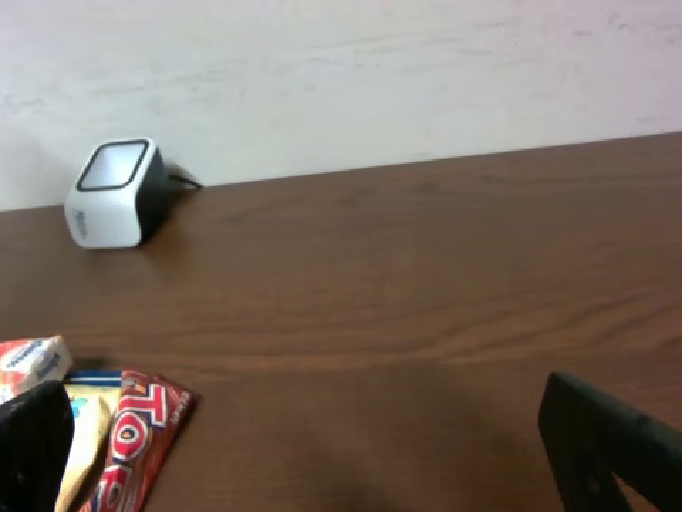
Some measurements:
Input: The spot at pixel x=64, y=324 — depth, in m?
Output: Approximately 0.385 m.
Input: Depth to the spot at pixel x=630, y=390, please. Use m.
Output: Its depth is about 0.287 m.
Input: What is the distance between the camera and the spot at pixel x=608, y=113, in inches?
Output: Estimated at 22.6 in.
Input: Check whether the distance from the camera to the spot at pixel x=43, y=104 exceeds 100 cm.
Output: no
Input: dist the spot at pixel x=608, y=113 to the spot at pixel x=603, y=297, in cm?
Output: 32.0 cm or so.
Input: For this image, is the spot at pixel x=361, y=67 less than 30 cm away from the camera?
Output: no
